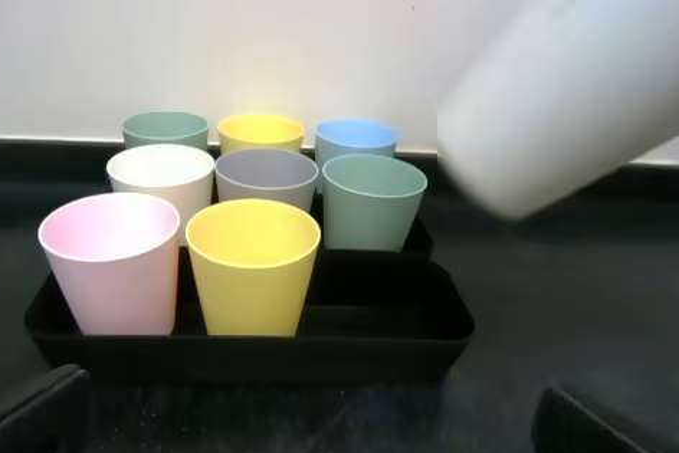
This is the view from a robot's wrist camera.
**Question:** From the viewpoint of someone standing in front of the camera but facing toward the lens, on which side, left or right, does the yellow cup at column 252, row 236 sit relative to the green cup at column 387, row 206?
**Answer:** Right.

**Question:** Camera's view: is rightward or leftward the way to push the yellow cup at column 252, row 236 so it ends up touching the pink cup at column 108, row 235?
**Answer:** Leftward.

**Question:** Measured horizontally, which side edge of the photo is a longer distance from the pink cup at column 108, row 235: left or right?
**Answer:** Right.

